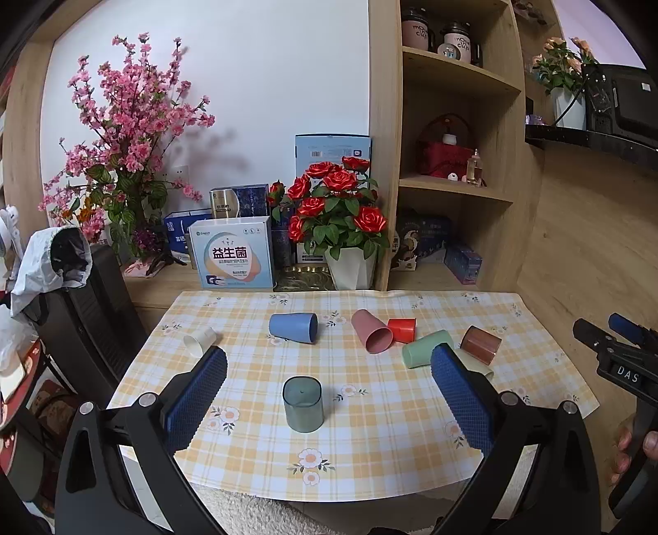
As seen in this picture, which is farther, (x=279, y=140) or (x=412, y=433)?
(x=279, y=140)

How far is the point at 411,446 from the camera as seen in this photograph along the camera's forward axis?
34.9cm

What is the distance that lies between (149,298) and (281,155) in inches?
29.88

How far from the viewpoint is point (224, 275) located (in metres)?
0.832

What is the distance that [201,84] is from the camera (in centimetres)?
73.9

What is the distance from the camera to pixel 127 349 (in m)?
0.670

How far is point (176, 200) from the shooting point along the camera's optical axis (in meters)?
0.978

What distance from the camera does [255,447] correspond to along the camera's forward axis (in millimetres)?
348

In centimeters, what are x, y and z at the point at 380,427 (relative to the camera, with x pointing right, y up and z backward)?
(9.6, -27.8, -39.1)

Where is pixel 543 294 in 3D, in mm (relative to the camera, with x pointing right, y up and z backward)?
(723, -71, -613)

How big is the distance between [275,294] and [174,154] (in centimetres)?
78.5

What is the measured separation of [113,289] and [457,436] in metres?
1.044

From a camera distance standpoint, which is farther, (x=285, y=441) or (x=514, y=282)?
(x=514, y=282)

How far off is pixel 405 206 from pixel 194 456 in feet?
3.481

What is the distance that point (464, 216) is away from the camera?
945 mm

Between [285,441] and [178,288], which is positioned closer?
[285,441]

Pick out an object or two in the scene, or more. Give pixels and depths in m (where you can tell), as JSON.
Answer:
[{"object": "checked table", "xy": [371, 443], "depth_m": 0.362}, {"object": "dark teal see-through cup", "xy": [302, 403]}, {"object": "black chair", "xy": [82, 312]}, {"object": "boxed product", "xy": [237, 258], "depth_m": 0.803}, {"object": "pink blossom plant", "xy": [119, 163]}]

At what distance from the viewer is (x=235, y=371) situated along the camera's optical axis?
1.640 feet
